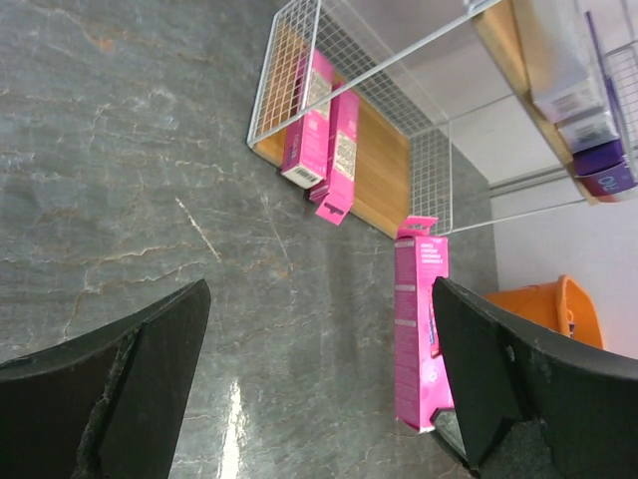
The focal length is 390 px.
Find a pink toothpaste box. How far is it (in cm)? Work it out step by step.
Position in the image: (422, 388)
Opposite edges: (424, 218), (424, 431)
Apparent span = 431 - 218 = 213 px
True span ≈ 18.0 cm
Depth = focal length * true span / apparent span = 390 * 18.0 / 213 = 33.0 cm
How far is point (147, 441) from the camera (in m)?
0.097
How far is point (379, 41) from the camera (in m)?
0.600
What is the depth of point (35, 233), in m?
0.254
